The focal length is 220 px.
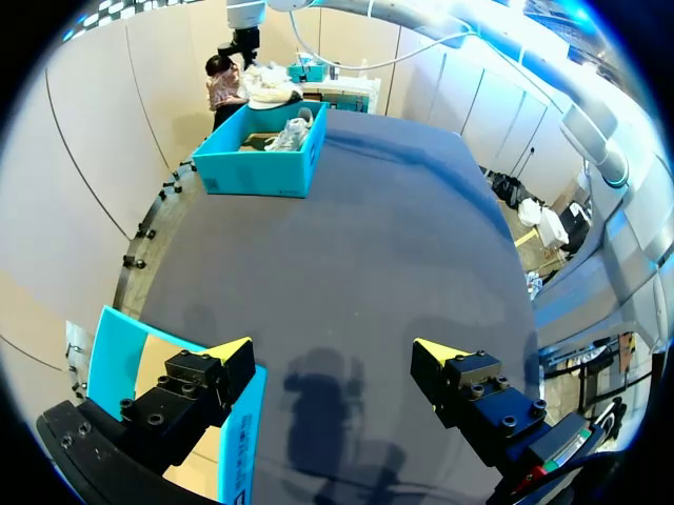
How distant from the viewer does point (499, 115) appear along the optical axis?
139.0cm

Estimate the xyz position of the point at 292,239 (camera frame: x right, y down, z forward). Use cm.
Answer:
(-9.3, -4.1, 48.5)

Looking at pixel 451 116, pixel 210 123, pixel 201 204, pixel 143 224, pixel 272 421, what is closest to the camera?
pixel 272 421

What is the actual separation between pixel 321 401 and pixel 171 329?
0.332 meters

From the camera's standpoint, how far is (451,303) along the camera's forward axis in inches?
16.60

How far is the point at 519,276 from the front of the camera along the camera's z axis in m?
0.465

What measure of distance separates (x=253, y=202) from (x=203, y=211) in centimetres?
14.6

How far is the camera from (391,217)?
21.16 inches

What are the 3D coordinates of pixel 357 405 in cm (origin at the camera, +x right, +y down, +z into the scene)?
(3.9, 25.0, 31.6)

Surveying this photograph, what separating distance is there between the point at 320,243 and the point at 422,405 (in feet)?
1.284

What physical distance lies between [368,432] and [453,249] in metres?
0.447

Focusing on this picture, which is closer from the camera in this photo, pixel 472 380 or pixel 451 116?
pixel 472 380

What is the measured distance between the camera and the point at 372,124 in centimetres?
82.8

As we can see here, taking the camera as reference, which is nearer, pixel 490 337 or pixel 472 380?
pixel 472 380

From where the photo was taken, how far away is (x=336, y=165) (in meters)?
0.639

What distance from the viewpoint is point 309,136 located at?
0.474 meters

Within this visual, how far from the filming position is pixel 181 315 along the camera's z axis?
0.374 meters

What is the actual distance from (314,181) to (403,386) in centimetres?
54.2

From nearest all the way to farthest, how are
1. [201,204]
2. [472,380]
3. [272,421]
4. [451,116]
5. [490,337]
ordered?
[472,380]
[272,421]
[490,337]
[201,204]
[451,116]

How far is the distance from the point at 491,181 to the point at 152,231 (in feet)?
11.161

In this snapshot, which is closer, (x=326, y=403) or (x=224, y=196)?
(x=326, y=403)

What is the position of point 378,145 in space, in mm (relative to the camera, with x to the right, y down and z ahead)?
(160, -408, 726)

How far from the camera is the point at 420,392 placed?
32.7 cm
